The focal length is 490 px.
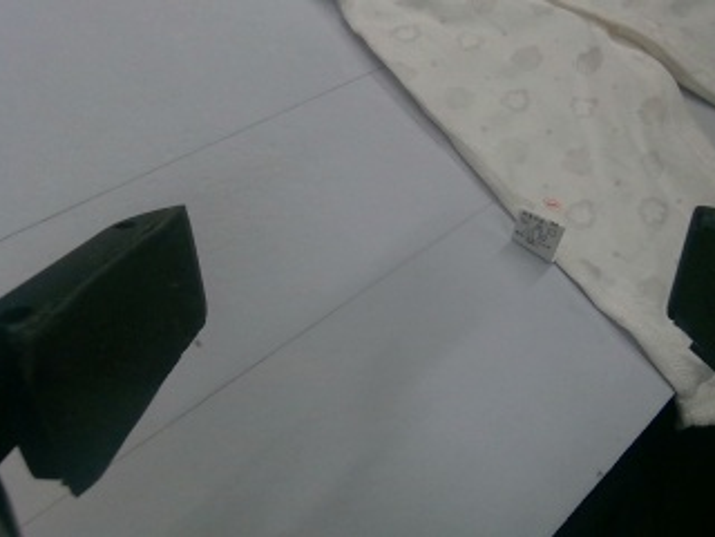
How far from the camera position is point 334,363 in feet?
0.574

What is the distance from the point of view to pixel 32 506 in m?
0.149

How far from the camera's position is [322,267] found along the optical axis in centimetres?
19.2

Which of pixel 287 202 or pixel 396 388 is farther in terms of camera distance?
pixel 287 202

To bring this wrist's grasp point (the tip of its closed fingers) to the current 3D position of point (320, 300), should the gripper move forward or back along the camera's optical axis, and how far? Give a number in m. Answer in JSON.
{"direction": "forward", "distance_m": 0.079}

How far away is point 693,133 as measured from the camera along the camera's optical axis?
0.778 ft

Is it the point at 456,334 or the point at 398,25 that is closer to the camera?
the point at 456,334

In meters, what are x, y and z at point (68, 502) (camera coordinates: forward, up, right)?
(0.150, -0.069, -0.085)

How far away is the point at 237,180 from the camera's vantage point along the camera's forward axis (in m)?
0.207

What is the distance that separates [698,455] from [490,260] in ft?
0.351

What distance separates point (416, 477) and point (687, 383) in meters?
0.115

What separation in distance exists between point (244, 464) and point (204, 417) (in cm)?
2.0

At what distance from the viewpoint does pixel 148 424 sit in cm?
16.1

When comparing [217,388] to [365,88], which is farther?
[365,88]

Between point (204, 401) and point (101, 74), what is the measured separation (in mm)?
156

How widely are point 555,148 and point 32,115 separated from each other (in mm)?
230

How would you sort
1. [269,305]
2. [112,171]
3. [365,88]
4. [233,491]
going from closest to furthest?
1. [233,491]
2. [269,305]
3. [112,171]
4. [365,88]

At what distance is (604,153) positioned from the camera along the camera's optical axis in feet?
0.747

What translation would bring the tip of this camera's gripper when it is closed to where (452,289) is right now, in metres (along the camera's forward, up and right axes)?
(0.085, -0.013, 0.024)

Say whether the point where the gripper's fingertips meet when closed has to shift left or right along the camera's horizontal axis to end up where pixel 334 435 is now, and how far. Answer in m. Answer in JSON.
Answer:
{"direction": "left", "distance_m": 0.022}

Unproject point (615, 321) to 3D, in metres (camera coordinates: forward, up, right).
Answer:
(0.191, -0.022, 0.106)

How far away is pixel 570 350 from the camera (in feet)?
0.606

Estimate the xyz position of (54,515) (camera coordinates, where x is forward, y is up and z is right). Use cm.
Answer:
(14.8, -7.2, -8.7)

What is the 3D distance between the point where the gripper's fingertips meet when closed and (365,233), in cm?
9.5

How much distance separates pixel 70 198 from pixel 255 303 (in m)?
0.084

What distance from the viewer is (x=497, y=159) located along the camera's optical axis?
22.1 cm

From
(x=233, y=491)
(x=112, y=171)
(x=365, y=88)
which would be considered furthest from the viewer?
(x=365, y=88)
